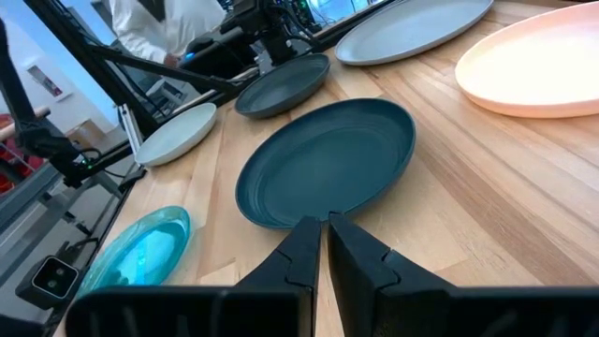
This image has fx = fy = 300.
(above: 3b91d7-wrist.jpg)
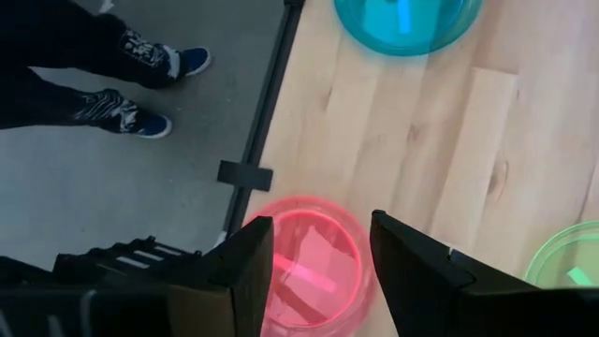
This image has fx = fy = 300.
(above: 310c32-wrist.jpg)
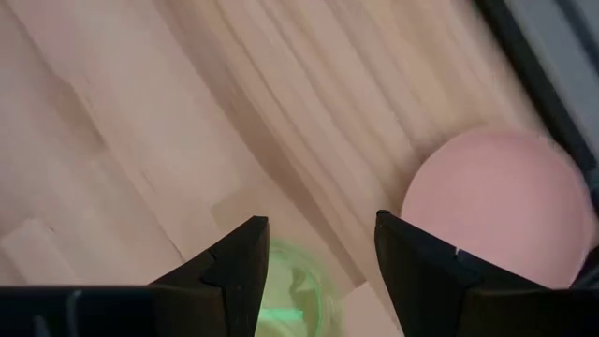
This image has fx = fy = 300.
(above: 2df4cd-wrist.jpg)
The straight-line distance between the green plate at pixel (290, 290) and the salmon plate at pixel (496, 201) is twenty-five centimetres.
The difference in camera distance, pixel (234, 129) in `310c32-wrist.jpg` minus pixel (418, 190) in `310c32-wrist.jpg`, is ninety-two centimetres.
